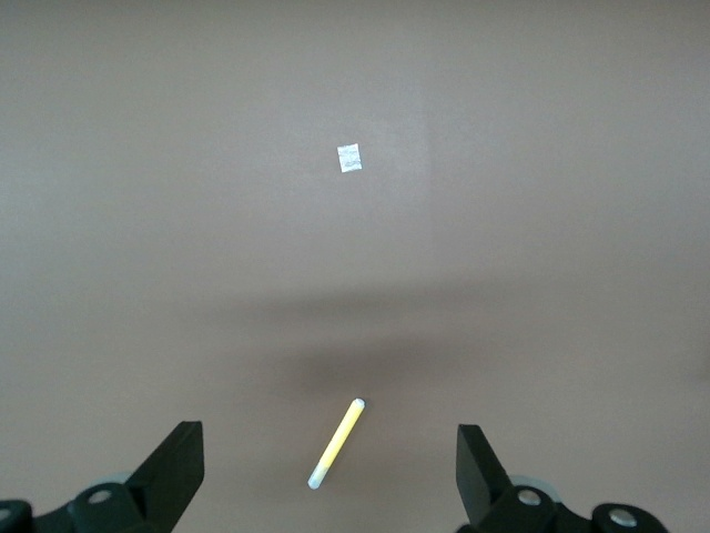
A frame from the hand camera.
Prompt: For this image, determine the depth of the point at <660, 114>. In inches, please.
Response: 19.2 in

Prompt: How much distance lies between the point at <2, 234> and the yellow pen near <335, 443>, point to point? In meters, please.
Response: 0.480 m

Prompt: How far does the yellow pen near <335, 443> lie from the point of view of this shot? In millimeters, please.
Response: 534 mm

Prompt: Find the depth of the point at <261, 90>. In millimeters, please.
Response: 490 mm

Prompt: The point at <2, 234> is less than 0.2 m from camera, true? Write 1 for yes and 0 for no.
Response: 0

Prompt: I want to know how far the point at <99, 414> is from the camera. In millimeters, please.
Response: 549 mm

